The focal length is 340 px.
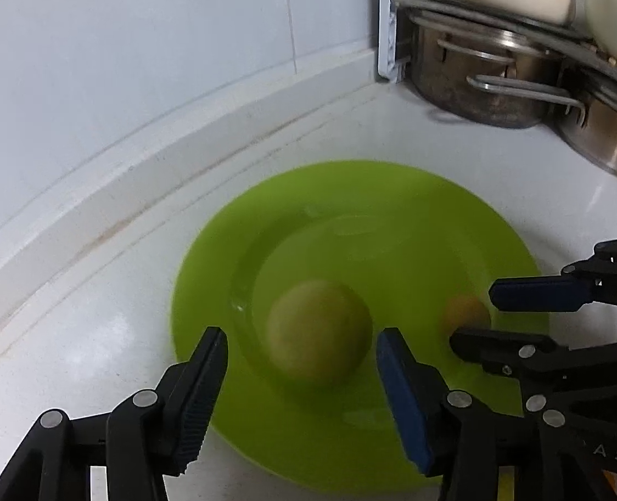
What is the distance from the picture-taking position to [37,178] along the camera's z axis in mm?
186

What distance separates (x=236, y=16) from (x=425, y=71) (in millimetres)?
218

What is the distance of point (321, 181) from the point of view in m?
0.243

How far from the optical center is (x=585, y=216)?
0.230m

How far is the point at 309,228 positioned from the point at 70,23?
8.97 inches

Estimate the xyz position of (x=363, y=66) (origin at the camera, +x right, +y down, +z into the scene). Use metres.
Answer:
(0.070, -0.229, 0.372)

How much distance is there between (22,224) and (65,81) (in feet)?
0.368

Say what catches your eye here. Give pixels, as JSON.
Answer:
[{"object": "large greenish fruit", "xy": [318, 330]}]

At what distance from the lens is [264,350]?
0.172m

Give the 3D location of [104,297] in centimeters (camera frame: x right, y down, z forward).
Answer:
(-14.6, 3.4, 20.8)

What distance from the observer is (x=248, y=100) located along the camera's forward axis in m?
0.288

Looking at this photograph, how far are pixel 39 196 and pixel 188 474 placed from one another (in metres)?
0.220

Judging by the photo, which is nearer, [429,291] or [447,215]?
[429,291]

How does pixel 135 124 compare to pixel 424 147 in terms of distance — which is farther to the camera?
pixel 424 147

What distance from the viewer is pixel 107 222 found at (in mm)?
241

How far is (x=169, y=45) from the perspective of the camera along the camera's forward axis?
0.698 feet

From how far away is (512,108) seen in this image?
298 millimetres

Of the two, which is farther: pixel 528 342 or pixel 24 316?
pixel 24 316
